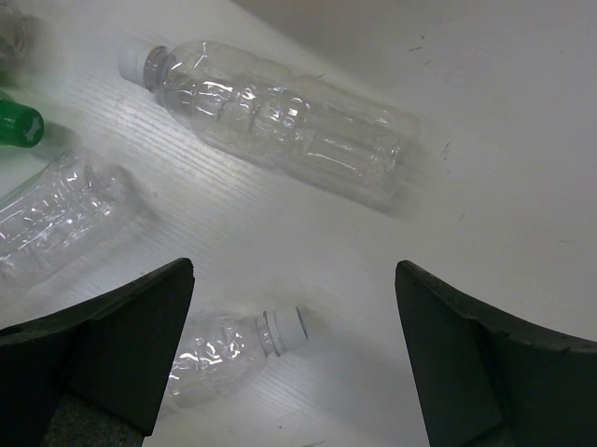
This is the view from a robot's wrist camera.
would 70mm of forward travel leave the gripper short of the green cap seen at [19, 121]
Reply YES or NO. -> YES
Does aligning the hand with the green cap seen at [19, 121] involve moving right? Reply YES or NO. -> NO
